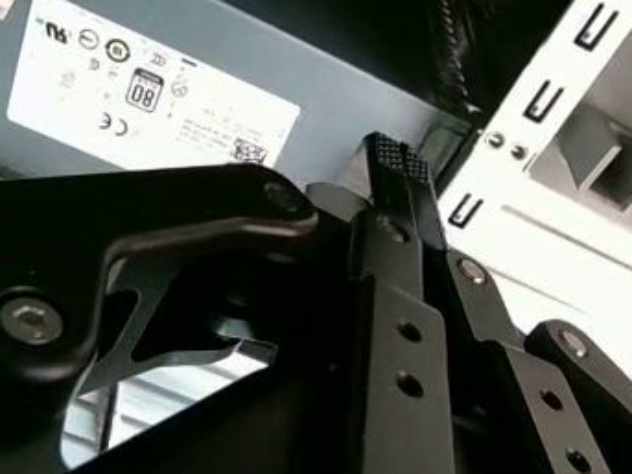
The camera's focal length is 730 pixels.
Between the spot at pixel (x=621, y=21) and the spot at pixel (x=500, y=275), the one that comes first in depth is the spot at pixel (x=621, y=21).
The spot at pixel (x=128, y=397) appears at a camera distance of 507 millimeters.
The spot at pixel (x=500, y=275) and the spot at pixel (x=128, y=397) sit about 266 millimeters from each other.
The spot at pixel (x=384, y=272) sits 113 millimeters from the camera.
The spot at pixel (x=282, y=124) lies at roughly 210 millimeters from the camera.
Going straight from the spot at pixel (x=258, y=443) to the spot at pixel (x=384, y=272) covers 42 millimeters.
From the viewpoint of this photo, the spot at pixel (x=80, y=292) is 79 millimeters away.
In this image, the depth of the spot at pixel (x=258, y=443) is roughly 77 millimeters.
